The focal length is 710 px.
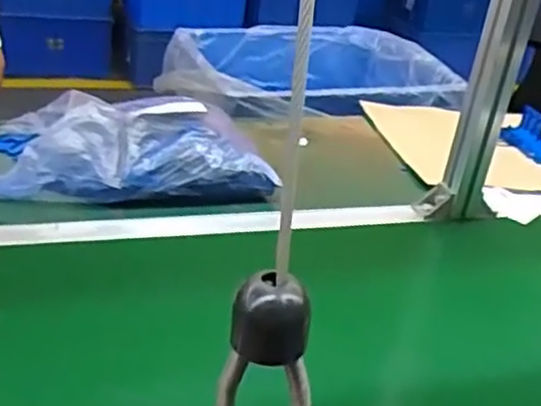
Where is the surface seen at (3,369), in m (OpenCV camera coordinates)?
(-0.329, 0.205, 0.865)

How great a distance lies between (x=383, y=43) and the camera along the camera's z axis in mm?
1723

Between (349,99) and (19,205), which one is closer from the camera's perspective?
(19,205)

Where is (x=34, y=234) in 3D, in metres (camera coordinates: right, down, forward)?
(-0.277, 0.037, 0.825)

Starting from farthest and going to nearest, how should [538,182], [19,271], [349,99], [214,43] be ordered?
[214,43] → [349,99] → [538,182] → [19,271]

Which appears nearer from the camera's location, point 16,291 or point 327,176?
point 16,291

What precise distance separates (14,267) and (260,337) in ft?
2.503

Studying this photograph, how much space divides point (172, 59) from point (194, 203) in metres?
0.662

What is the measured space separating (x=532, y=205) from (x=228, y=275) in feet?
1.456

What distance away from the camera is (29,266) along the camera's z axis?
0.840m

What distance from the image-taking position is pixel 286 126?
4.277 ft

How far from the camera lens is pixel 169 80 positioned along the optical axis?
4.934 ft

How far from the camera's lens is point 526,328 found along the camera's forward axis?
1085 millimetres

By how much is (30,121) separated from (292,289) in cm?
93.2

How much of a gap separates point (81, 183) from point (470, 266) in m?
0.564

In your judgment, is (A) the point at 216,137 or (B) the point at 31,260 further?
(A) the point at 216,137

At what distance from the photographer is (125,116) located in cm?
95.0

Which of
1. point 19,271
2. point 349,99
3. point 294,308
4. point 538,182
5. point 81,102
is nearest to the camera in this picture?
point 294,308

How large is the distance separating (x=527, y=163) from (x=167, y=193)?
0.655 meters

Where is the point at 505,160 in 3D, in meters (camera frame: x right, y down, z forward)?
(0.399, -0.073, 1.234)

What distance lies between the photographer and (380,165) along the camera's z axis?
1281 mm

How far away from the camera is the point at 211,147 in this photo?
3.069ft

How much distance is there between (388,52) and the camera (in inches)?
67.32
